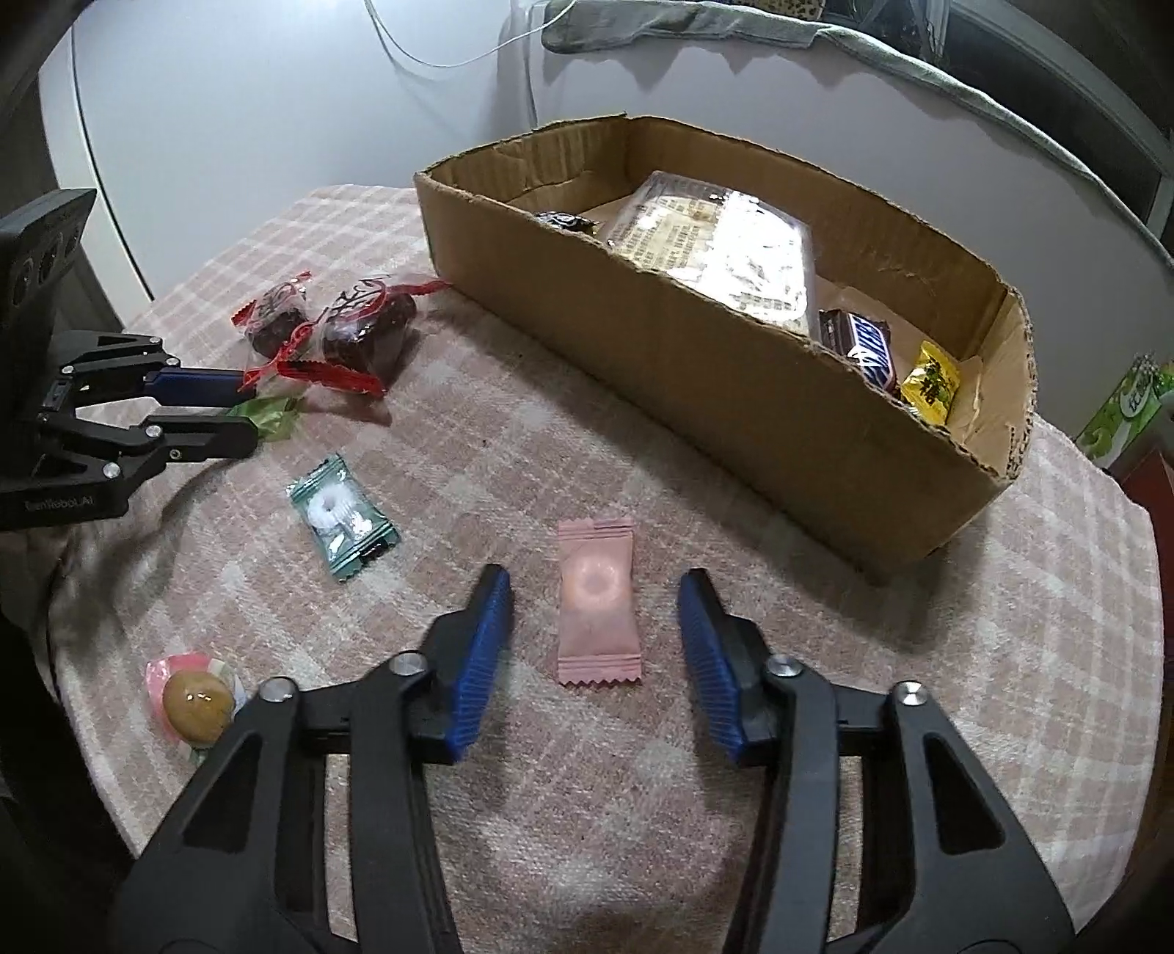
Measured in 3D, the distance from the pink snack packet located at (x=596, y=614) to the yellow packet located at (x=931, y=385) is 17.0 centimetres.
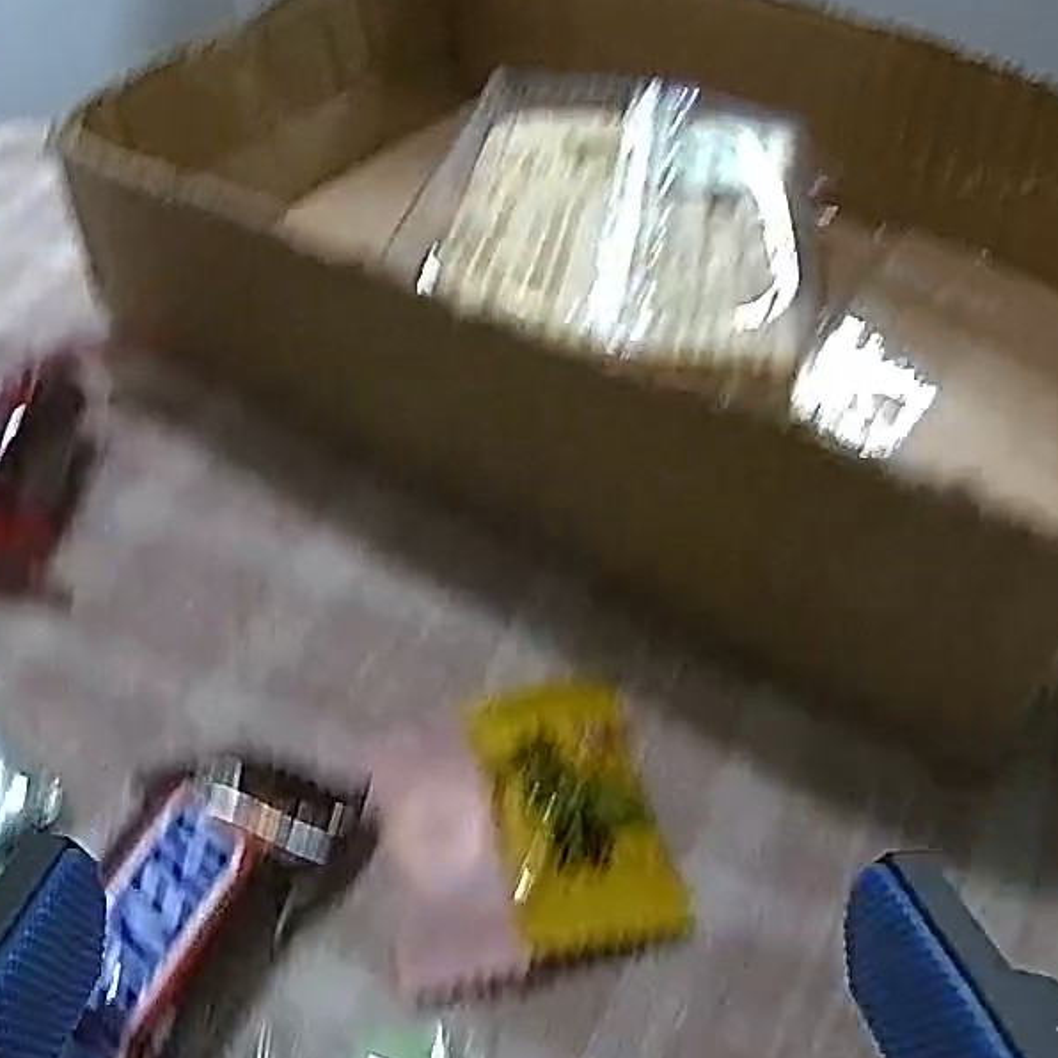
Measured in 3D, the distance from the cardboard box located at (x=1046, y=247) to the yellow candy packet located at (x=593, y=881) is 21.4 centimetres.
